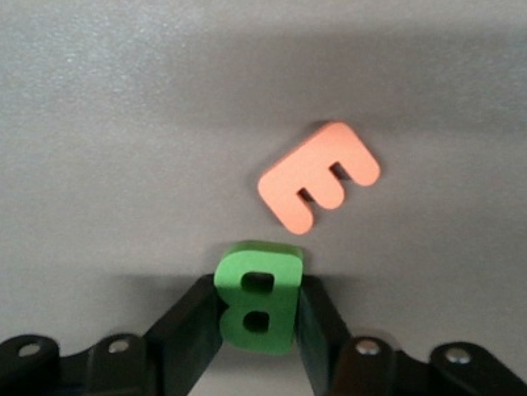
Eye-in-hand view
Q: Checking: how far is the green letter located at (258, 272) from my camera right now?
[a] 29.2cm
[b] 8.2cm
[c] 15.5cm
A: [c] 15.5cm
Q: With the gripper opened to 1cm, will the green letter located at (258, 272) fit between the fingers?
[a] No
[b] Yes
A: [a] No
